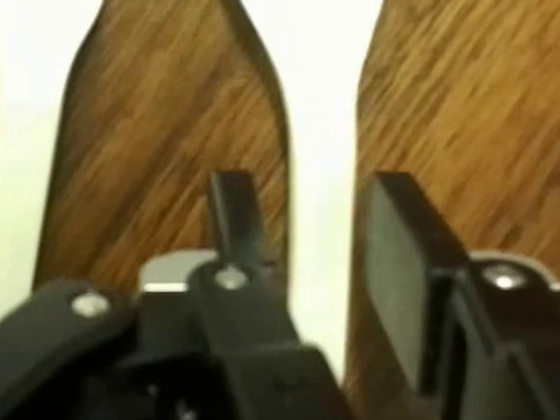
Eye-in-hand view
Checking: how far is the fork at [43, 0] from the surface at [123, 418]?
Just about 7.8cm.
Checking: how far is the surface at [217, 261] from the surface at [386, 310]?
Just about 4.3cm.
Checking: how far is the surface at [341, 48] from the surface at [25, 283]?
Just about 7.1cm.
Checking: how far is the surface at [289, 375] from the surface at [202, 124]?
Just about 8.8cm.
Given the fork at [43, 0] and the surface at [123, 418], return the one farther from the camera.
The fork at [43, 0] is deeper.
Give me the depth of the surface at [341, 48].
17.9cm.
